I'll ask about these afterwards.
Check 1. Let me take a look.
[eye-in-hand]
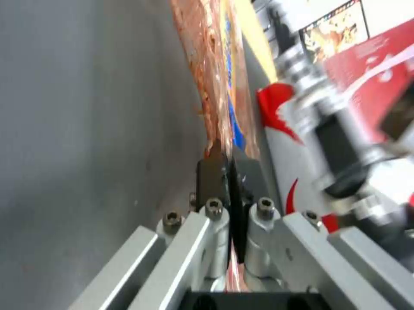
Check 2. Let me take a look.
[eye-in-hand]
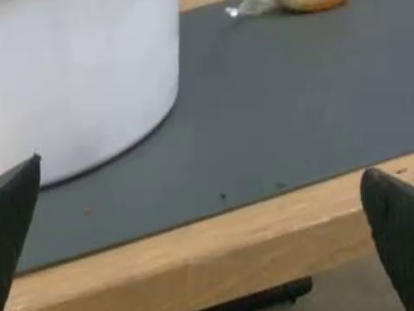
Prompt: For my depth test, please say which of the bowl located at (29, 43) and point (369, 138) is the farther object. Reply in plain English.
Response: Checking the bowl located at (29, 43) against point (369, 138), the farther from the camera turns out to be point (369, 138).

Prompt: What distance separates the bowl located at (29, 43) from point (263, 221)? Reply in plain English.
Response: The real-world distance between the bowl located at (29, 43) and point (263, 221) is approximately 5.3 inches.

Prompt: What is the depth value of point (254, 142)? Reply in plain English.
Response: The distance from the camera to point (254, 142) is 10.2 inches.

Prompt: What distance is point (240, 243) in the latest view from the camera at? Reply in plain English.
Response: The distance between the lens and point (240, 243) in the latest view is 7.7 inches.

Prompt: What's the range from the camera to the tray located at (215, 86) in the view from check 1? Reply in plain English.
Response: The tray located at (215, 86) in the view from check 1 lies at roughly 5.5 inches from the camera.

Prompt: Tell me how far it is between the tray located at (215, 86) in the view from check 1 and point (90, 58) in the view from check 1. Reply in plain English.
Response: Taking depth into account, the tray located at (215, 86) in the view from check 1 and point (90, 58) in the view from check 1 are 3.2 inches apart.

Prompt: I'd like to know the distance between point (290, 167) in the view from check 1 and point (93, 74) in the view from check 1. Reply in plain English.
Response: Straight-line distance, point (290, 167) in the view from check 1 to point (93, 74) in the view from check 1: 13.3 inches.

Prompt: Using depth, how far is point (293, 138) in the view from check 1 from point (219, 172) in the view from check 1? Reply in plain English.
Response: The actual distance between point (293, 138) in the view from check 1 and point (219, 172) in the view from check 1 is close to 11.8 inches.

